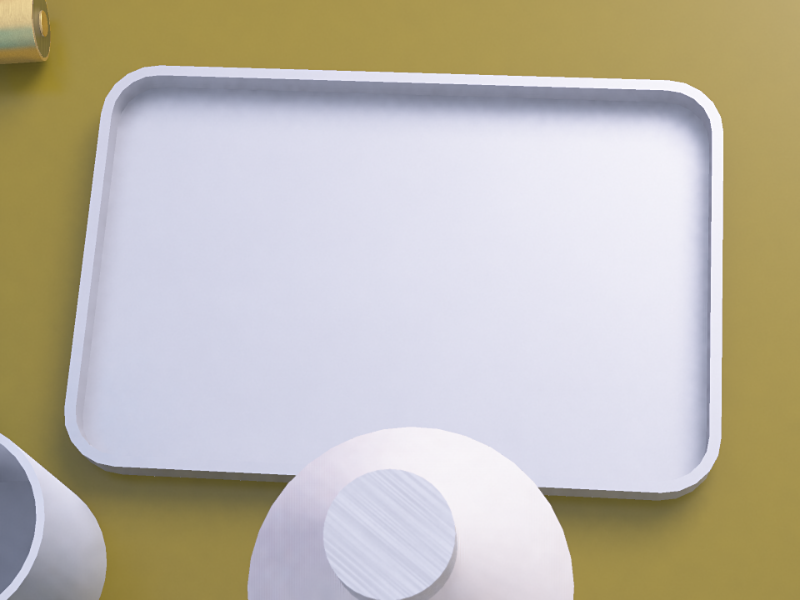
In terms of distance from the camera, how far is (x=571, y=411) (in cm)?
71.7

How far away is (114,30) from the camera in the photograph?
2.586ft

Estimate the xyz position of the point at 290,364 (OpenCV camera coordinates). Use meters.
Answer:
(-0.046, 0.027, 0.731)

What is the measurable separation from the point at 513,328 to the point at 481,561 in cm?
30.9

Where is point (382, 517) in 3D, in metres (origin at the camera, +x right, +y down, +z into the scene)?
(-0.004, 0.049, 0.397)

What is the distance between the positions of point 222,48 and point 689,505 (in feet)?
0.943

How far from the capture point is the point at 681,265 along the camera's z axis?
2.407ft

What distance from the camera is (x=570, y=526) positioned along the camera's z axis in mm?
706

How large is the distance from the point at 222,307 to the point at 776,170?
0.797 feet

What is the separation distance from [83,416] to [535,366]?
189 mm

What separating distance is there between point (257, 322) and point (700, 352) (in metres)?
0.185

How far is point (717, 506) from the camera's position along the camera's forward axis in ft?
2.312

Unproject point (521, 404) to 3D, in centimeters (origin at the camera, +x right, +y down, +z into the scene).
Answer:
(5.0, 4.3, 72.0)

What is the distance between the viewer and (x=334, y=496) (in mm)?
441

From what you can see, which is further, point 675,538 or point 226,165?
point 226,165

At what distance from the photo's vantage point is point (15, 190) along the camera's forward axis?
30.21 inches

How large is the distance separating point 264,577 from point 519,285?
0.977 feet

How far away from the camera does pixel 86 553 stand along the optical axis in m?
0.680

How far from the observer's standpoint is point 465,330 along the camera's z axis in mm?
731
